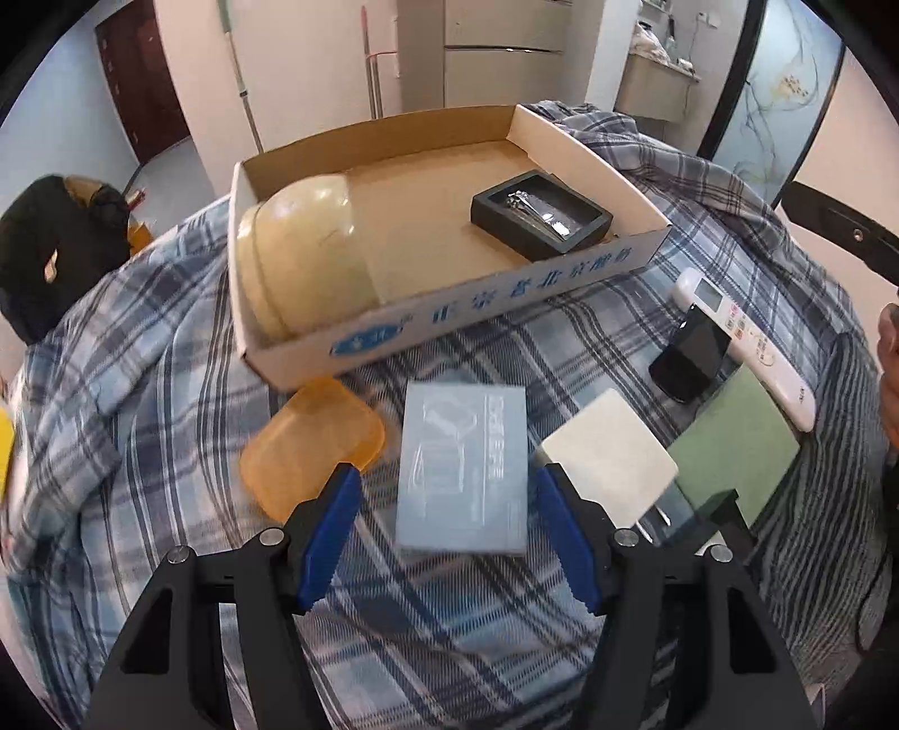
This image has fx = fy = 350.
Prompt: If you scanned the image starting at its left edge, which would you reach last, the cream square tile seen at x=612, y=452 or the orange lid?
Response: the cream square tile

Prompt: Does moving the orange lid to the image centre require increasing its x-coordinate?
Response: yes

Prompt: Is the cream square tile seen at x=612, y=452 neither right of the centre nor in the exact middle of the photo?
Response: no

